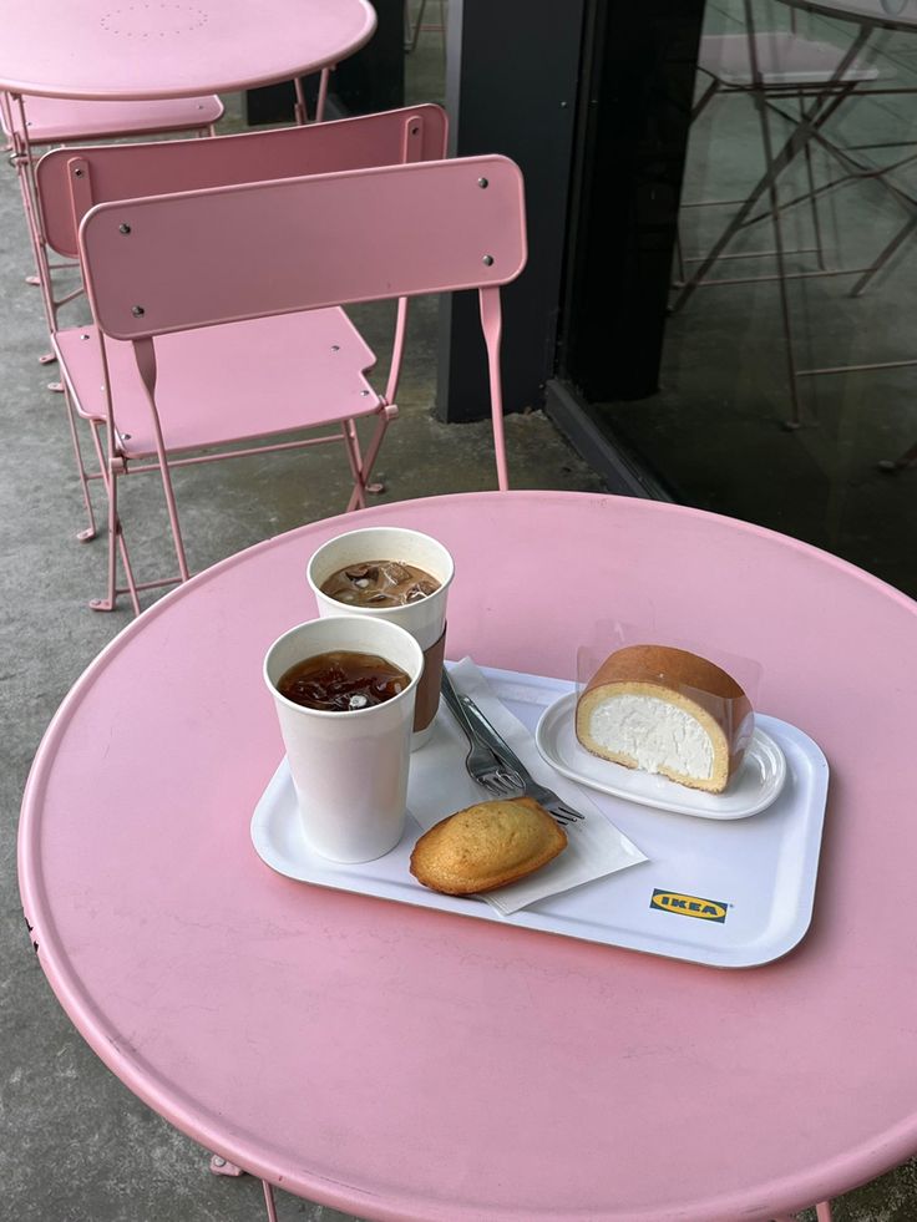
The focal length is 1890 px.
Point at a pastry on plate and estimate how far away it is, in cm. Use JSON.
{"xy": [667, 715], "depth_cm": 116.6}
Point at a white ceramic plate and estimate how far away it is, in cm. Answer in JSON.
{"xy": [659, 789], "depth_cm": 117.0}
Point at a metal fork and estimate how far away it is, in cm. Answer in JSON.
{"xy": [500, 759], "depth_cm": 119.4}
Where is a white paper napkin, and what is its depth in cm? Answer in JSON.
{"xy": [462, 792], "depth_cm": 118.2}
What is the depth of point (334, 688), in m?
1.105
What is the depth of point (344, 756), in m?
1.074
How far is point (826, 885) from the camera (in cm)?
111.7
